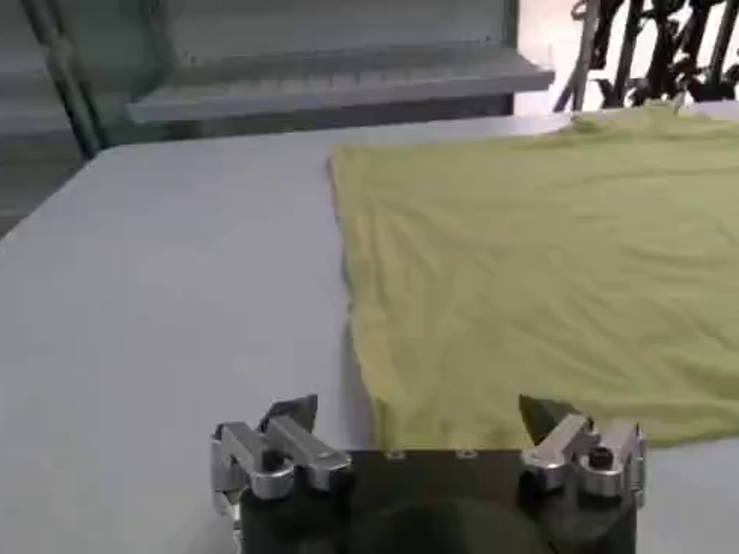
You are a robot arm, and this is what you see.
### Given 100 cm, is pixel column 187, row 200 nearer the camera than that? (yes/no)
Yes.

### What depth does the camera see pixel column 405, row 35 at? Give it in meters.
1.309 m.

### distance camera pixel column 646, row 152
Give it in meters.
0.492 m.

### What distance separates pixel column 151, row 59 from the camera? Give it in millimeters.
1218 mm.

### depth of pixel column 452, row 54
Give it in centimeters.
122.8 cm.

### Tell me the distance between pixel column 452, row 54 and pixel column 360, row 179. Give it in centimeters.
90.2 cm.

